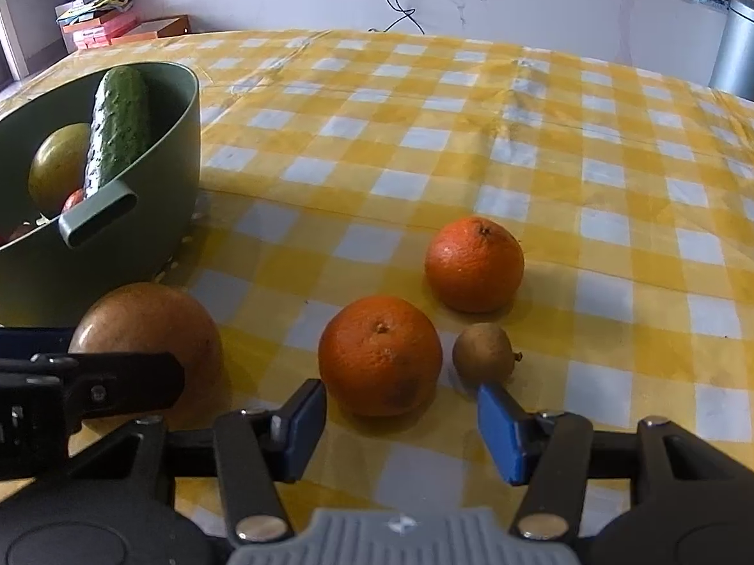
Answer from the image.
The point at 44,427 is 10 centimeters above the table.
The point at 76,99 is 7 centimeters above the table.
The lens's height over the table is 17 centimeters.
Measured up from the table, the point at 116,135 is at 7 centimeters.
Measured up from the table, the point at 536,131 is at 0 centimeters.
